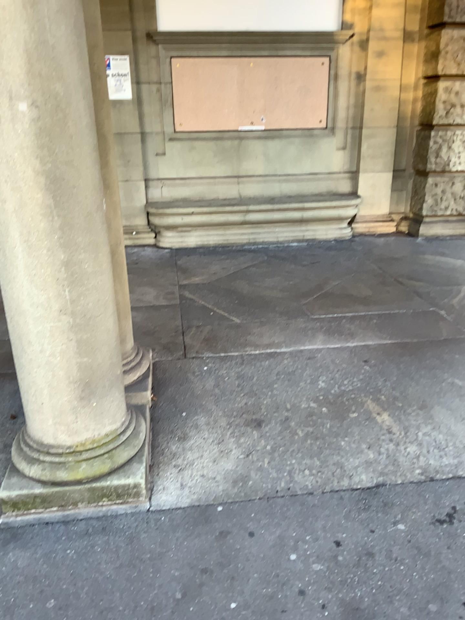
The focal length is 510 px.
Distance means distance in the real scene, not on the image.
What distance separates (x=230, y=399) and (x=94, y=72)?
5.69ft

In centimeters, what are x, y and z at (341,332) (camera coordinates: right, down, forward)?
(76, 20, 354)

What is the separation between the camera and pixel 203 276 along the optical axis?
4.74 meters

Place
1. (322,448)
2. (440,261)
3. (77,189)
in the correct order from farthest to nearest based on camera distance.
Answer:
(440,261) > (322,448) > (77,189)

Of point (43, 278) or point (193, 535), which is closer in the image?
point (43, 278)

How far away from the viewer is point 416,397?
2.76 m

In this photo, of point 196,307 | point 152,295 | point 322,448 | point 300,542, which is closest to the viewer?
point 300,542

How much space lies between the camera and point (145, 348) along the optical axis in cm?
332

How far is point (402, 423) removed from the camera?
254 centimetres

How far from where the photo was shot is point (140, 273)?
15.8ft

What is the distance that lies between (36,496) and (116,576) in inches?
20.1

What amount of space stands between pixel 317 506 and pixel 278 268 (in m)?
3.09

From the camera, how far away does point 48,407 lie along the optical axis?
2.00m

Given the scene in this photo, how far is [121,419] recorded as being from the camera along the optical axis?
216 cm

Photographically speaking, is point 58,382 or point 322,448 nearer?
point 58,382

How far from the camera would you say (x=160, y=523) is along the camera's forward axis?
1985 mm

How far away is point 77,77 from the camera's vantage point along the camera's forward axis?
5.54 feet

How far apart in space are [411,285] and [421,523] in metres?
2.71

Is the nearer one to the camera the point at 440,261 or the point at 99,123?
the point at 99,123

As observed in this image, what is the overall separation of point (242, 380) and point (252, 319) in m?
0.88

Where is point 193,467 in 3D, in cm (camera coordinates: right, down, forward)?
(-17, 73, 228)

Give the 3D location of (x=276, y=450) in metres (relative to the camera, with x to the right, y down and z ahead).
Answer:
(0.21, 0.69, 2.38)

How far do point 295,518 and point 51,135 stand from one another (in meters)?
1.65
